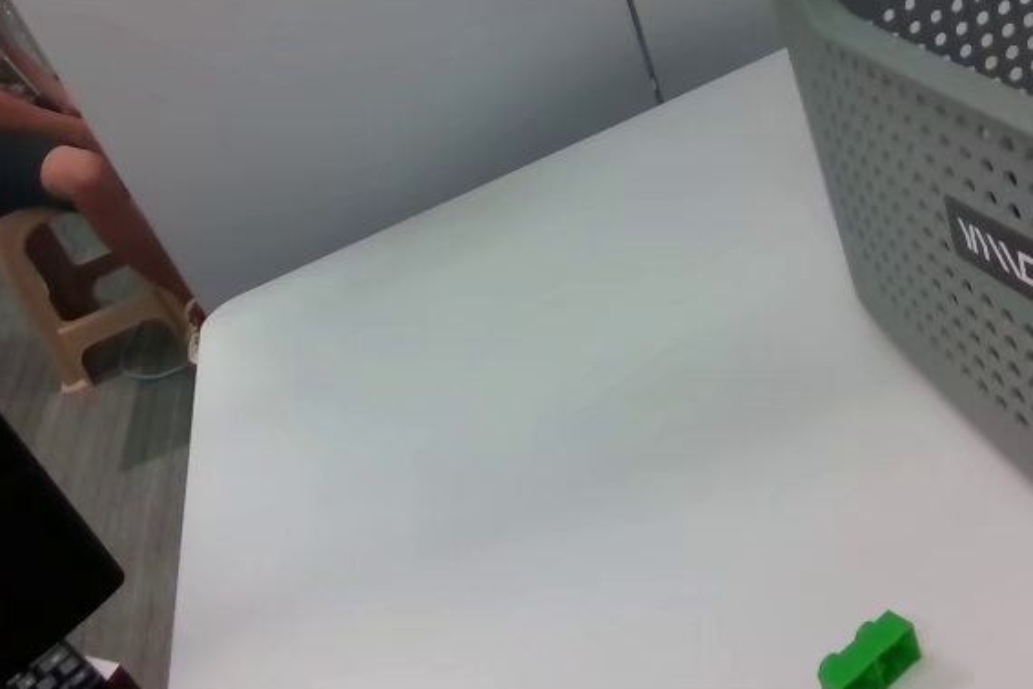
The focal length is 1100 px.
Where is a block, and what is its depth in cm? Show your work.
Location: (869, 666)
Endpoints: (851, 643), (889, 684)
Apparent span = √((889 - 851)² + (684 - 643)²) = 56 px
Physical span ≈ 1.7 cm
Distance = focal length · physical span / apparent span = 1100 · 1.7 / 56 = 33.4 cm
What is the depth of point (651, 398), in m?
0.489
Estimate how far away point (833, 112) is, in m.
0.398
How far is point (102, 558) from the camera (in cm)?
70.7
